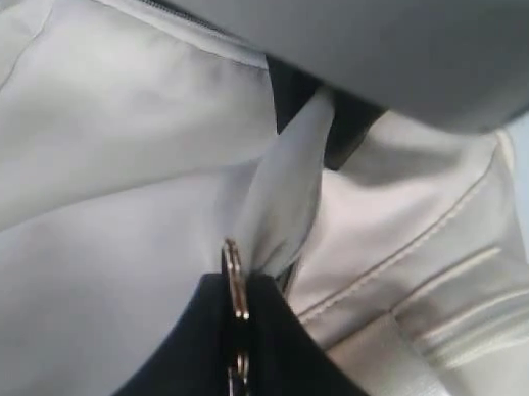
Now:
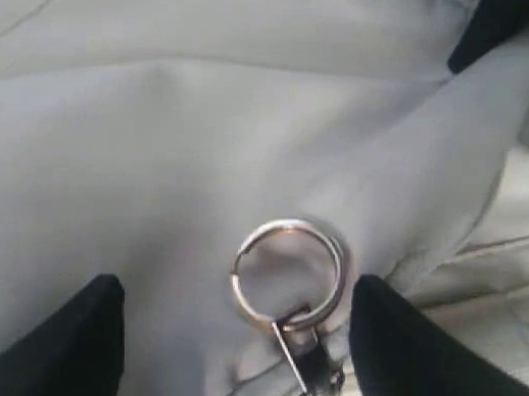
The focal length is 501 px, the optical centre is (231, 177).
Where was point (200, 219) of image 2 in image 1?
[125, 325]
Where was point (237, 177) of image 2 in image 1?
[147, 276]
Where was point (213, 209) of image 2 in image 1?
[134, 312]
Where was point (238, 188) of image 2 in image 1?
[150, 286]
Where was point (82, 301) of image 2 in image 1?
on the gripper
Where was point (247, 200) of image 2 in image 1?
[160, 295]
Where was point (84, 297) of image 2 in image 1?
on the gripper
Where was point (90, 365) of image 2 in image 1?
on the gripper
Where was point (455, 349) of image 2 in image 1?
on the gripper
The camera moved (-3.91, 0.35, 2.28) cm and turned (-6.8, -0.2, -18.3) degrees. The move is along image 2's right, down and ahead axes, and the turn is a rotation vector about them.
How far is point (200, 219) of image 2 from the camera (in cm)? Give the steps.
Match in image 1: (125, 325)
Lens distortion: small
Corrected for the turn = (125, 325) rotated by (6.8, 0.2, 18.3) degrees = (98, 224)
Shift in x = 98 - 200 = -102 px
Pixels from centre = 98 - 231 = -133 px
Depth = (focal length × move right - pixels from centre × move ahead) / shift = (501 × (-3.91) - (-133) × 2.28) / (-102) = (-1958.91 - (-303.24)) / (-102) = -1655.67 / (-102) = 16.2 cm
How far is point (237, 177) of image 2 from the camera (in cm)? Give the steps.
Match in image 1: (147, 276)
Lens distortion: small
Corrected for the turn = (147, 276) rotated by (6.8, 0.2, 18.3) degrees = (133, 186)
Shift in x = 133 - 237 = -104 px
Pixels from centre = 133 - 231 = -98 px
Depth = (focal length × move right - pixels from centre × move ahead) / shift = (501 × (-3.91) - (-98) × 2.28) / (-104) = (-1958.91 - (-223.44)) / (-104) = -1735.47 / (-104) = 16.7 cm
